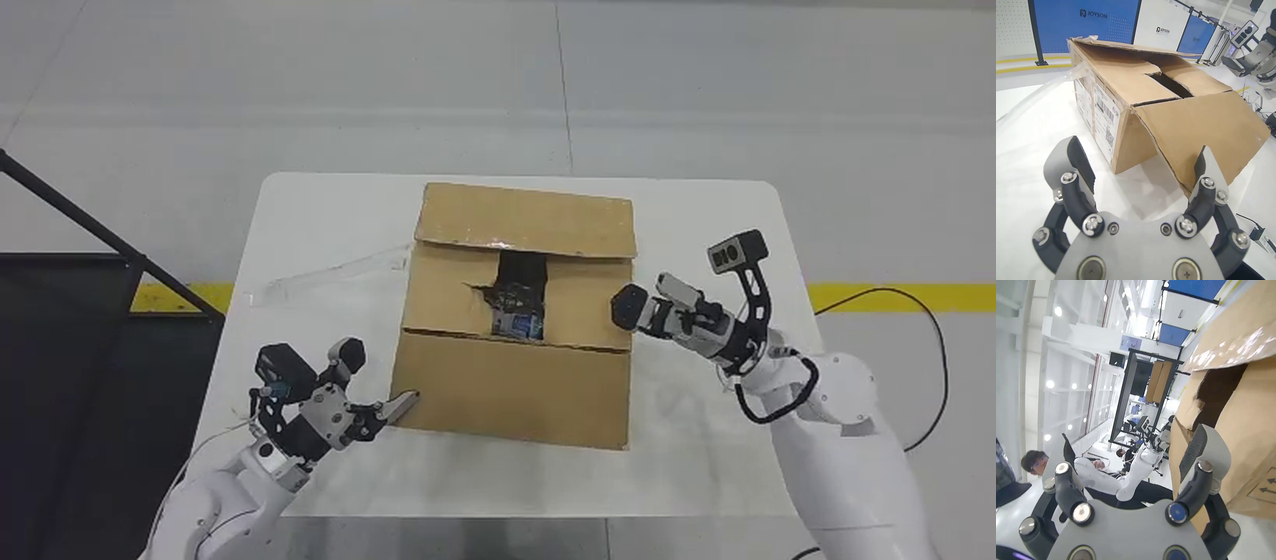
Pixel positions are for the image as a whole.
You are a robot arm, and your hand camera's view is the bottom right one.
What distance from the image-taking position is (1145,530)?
6.3 cm

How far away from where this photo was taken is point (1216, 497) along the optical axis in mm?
85

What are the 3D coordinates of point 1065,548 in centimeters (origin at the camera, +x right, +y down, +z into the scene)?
(-3.7, 6.7, 6.1)

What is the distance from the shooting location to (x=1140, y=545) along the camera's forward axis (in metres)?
0.061

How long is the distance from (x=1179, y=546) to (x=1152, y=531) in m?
0.016

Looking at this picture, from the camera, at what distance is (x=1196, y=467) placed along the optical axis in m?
0.079

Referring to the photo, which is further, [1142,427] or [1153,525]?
[1142,427]

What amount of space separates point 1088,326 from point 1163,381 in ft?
11.542

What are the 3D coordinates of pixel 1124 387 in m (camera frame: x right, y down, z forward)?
(-0.093, -0.235, 1.014)

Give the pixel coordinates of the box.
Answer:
[1261,413]

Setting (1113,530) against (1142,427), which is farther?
(1142,427)

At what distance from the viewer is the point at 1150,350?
3.385 metres

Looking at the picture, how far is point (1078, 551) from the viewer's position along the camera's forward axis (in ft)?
0.199

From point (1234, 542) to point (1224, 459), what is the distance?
47 mm

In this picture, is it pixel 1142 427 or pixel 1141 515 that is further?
pixel 1142 427

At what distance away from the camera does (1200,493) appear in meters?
0.070

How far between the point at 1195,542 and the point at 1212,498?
0.033 metres

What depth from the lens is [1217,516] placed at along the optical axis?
0.258ft
